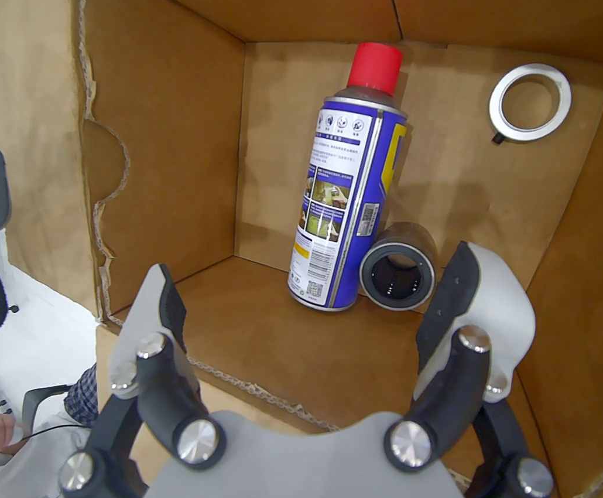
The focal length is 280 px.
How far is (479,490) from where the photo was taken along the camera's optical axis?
0.064m

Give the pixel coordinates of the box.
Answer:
[156, 126]

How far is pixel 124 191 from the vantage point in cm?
19.0

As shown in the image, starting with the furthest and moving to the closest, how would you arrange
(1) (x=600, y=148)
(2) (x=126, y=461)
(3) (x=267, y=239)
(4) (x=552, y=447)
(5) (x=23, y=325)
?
(5) (x=23, y=325) > (3) (x=267, y=239) > (1) (x=600, y=148) > (4) (x=552, y=447) > (2) (x=126, y=461)

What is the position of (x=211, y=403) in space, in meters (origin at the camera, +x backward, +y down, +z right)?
(-0.167, 0.093, -0.055)

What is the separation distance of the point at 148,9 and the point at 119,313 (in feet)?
0.675

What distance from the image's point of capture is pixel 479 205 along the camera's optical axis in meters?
0.212

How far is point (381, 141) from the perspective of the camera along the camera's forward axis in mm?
180

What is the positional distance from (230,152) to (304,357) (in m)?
0.201

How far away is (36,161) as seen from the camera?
0.183m

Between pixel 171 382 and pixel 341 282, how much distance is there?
16.1cm

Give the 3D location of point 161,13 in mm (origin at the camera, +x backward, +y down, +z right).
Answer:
(-177, -155, -93)

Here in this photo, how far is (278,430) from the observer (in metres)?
0.151

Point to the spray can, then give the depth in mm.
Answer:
(348,196), 193 mm

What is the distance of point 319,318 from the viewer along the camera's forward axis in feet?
0.753

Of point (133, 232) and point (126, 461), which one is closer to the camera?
point (126, 461)

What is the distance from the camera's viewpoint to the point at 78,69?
14.9cm

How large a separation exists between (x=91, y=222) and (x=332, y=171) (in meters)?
0.160

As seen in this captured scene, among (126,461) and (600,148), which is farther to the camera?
(600,148)
